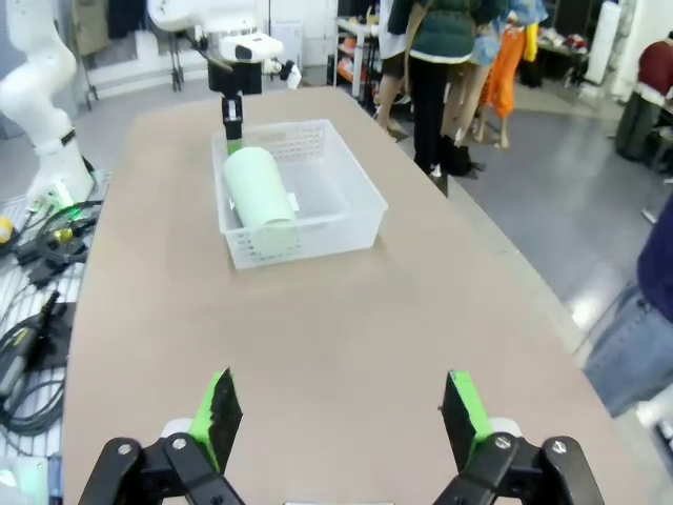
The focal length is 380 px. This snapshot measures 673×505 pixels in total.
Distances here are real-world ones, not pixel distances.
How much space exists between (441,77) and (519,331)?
1830 millimetres

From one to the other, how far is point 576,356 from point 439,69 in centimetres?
158.3

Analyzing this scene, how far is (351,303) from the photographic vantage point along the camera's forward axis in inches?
18.10

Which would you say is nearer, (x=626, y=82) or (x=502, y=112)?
(x=502, y=112)

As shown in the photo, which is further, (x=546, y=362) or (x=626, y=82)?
(x=626, y=82)

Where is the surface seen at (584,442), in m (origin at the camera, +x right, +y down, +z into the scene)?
(0.273, 0.196, 0.327)

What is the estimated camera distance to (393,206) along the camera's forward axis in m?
0.609

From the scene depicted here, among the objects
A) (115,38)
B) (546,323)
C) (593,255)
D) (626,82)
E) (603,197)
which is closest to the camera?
(546,323)

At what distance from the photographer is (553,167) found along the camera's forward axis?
2630mm

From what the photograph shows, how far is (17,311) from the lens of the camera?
0.566m

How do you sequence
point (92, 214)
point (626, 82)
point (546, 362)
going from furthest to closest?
point (626, 82) → point (92, 214) → point (546, 362)

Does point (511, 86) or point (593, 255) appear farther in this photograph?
point (511, 86)

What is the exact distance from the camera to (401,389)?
0.378m

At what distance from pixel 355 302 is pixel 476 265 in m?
0.191

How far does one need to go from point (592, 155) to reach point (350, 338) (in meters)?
3.670

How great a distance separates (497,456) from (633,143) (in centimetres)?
436.5

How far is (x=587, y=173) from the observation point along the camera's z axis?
8.699 ft

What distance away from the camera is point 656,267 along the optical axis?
48.3 cm

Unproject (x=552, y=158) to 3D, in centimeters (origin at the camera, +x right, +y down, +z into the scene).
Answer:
(179.9, -90.1, 275.3)

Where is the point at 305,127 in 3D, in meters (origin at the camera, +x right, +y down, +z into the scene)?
(-0.058, -0.246, 0.648)

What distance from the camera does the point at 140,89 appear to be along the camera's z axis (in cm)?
346.7

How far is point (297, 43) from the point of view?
3574 mm

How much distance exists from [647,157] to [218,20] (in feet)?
14.964
